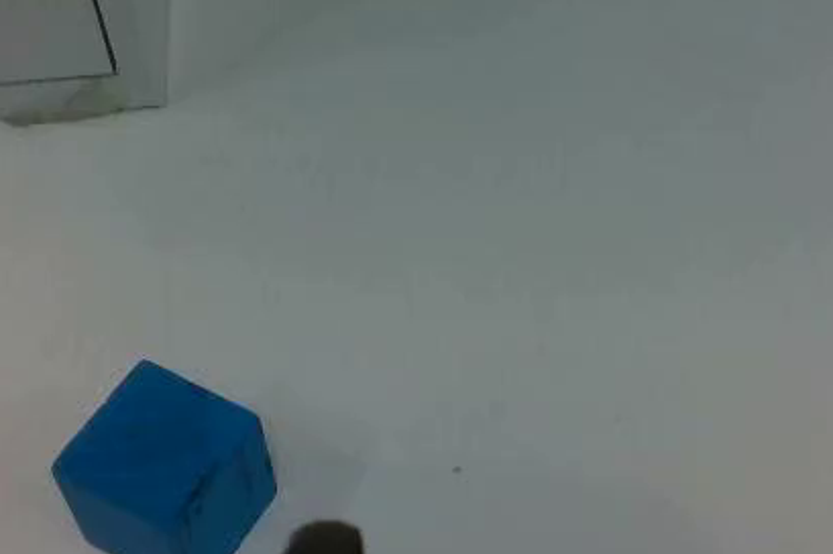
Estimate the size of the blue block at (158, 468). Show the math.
Real span: about 6.6 cm
Edges: (92, 420), (247, 533)
Span in pixels = sqrt((247 - 92)^2 + (533 - 420)^2) = 192 px
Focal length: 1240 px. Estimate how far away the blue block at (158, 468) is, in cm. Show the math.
Depth = focal length * real span / span in pixels = 1240 * 6.6 / 192 = 42.6 cm
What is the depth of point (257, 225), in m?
0.530
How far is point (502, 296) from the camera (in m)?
0.501
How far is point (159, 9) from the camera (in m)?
0.596
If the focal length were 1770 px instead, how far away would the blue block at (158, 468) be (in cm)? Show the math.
Depth = focal length * real span / span in pixels = 1770 * 6.6 / 192 = 60.8 cm
